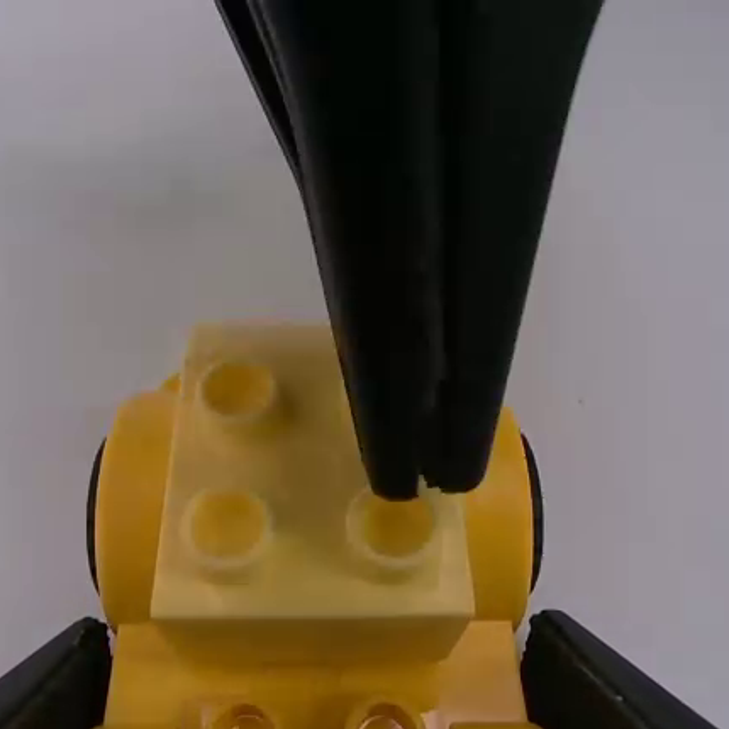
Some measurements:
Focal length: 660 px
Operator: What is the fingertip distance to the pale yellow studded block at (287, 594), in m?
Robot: 0.033
